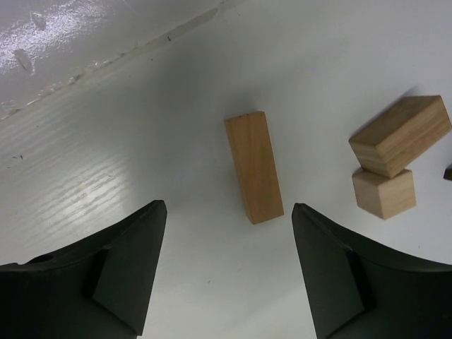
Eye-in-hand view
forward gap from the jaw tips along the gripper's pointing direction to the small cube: 3 cm
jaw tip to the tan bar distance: 13 cm
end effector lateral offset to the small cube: right: 11 cm
